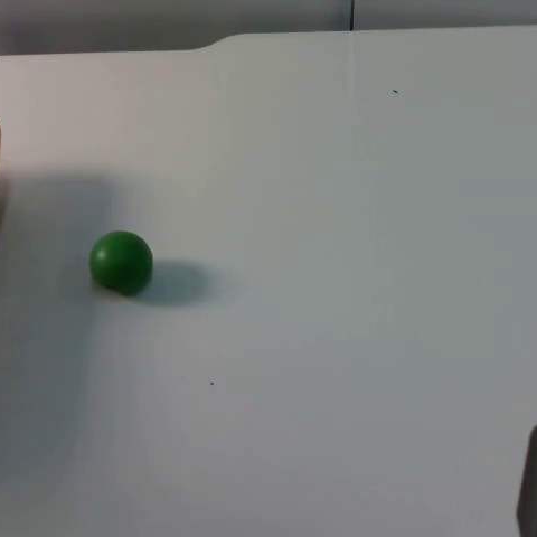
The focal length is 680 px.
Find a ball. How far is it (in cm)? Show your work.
Position in the image: (121, 263)
Endpoints: (121, 231), (121, 294)
Size in pixels = 294 − 231 = 63 px
Real size ≈ 4.4 cm
Distance = focal length × real size / size in pixels = 680 × 4.4 / 63 = 47.5 cm
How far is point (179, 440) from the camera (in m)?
0.414
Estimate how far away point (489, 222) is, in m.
0.542
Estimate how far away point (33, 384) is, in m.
0.441
